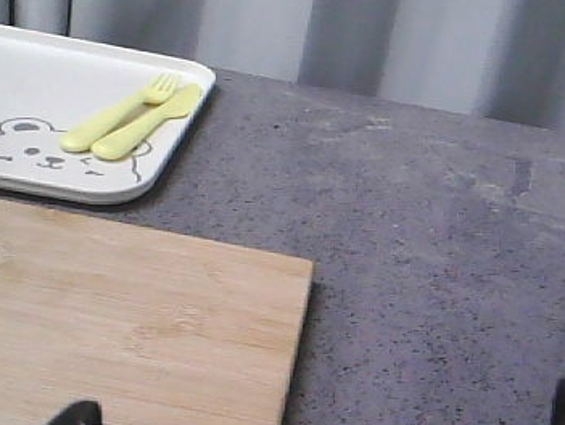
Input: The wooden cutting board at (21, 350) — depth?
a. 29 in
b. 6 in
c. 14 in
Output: c
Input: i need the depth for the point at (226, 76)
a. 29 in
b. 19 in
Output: a
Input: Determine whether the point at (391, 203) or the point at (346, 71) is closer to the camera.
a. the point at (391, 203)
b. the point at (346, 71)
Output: a
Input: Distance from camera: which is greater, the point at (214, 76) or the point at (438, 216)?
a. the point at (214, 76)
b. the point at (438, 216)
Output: a
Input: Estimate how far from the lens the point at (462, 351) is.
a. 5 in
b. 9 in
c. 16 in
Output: c
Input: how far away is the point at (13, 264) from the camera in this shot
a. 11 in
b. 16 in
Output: b
